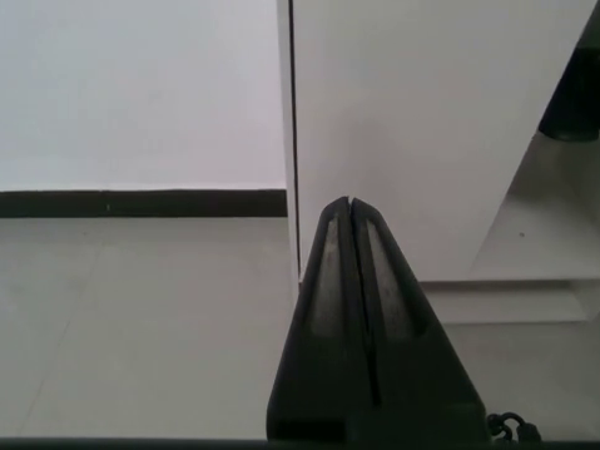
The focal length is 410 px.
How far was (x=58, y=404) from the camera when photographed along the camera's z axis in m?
0.674

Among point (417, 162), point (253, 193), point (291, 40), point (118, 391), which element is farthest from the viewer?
point (253, 193)

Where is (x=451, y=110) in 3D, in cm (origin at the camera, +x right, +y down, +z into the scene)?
(15.6, -11.8, 41.5)

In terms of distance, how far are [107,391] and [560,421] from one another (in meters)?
0.746

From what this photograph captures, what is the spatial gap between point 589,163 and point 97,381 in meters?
0.961

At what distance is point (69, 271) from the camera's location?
2.809ft

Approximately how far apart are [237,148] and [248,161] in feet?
0.119

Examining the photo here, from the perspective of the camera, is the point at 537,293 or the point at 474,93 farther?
the point at 537,293

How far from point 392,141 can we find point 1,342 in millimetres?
777

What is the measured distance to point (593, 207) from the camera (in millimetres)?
722

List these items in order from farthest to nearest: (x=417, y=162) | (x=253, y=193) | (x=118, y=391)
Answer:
1. (x=253, y=193)
2. (x=118, y=391)
3. (x=417, y=162)

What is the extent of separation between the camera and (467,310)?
0.744m

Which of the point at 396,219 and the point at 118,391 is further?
the point at 118,391

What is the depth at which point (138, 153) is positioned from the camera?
83.1 cm

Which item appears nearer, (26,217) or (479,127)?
(479,127)

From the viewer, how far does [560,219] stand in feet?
2.370

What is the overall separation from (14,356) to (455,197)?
2.572 ft

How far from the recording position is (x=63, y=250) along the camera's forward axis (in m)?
0.895

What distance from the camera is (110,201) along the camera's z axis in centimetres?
91.0

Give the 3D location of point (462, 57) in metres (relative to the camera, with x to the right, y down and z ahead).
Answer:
(0.151, -0.156, 0.373)

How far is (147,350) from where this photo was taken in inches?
28.85

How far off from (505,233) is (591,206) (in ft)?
0.604

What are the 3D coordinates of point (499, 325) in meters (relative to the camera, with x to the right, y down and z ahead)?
(0.375, 0.189, 0.750)
